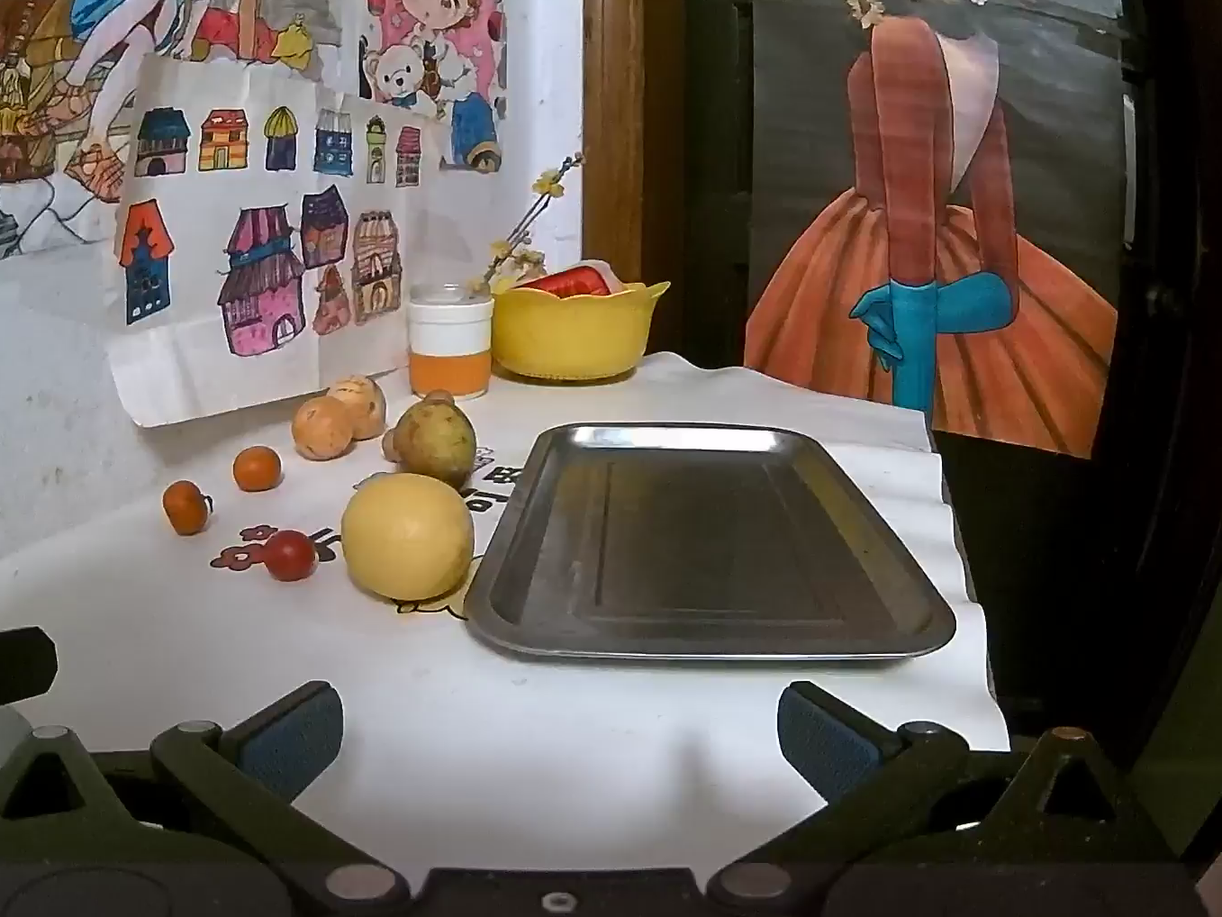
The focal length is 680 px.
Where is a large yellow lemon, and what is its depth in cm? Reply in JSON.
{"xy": [409, 549], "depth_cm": 27.2}
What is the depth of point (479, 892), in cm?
5.4
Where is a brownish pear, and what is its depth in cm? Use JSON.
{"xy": [436, 443], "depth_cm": 39.7}
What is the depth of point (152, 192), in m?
0.344
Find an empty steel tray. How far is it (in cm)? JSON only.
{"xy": [715, 545], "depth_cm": 35.1}
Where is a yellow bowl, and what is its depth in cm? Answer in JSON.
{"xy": [575, 333], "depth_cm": 64.2}
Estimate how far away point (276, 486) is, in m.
0.420
